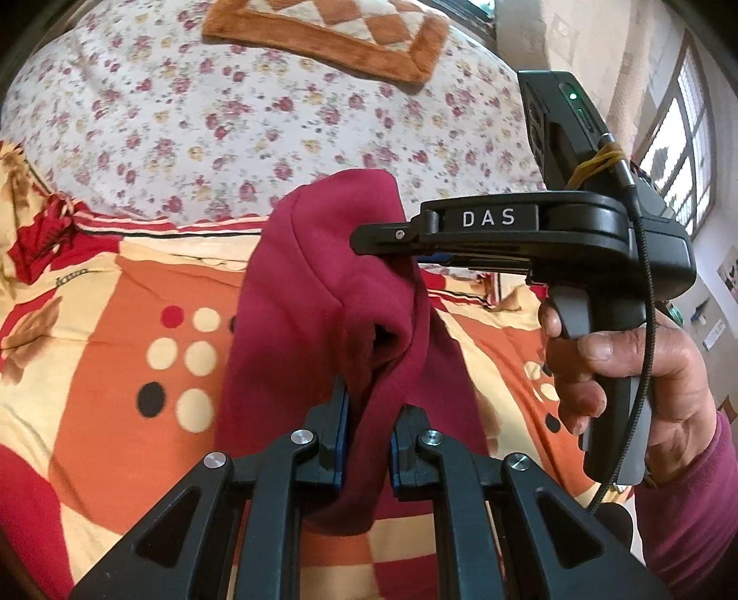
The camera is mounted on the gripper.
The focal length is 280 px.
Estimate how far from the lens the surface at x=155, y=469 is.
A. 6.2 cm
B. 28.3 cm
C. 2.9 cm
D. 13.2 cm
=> D
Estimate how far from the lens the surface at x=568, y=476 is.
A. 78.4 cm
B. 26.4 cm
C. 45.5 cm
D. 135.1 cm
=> B
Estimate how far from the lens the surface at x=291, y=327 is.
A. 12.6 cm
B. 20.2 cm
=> A
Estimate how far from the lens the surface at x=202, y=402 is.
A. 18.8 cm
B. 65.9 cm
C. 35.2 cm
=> A
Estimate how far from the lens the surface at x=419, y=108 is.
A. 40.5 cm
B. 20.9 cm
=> A
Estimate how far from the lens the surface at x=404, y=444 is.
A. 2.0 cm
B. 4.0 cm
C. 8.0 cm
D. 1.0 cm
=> C
